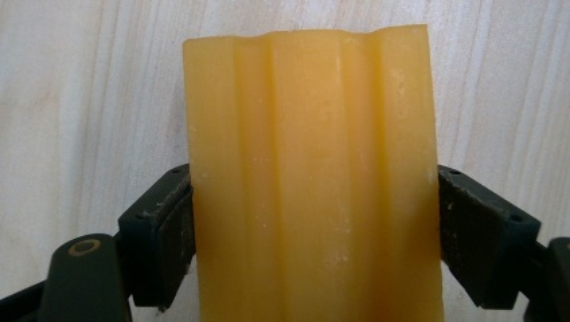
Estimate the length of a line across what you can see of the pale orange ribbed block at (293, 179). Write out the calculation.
Real size: about 6.5 cm
Edges: (193, 185), (436, 172)
Apparent size = sqrt((436 - 193)^2 + (185 - 172)^2) = 243 px
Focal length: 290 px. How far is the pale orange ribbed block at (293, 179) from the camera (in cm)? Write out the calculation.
Depth = focal length * real size / apparent size = 290 * 6.5 / 243 = 7.8 cm
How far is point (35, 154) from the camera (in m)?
0.112
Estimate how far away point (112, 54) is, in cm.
11.1
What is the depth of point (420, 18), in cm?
11.3
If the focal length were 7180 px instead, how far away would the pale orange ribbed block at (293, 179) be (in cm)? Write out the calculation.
Depth = focal length * real size / apparent size = 7180 * 6.5 / 243 = 192.1 cm
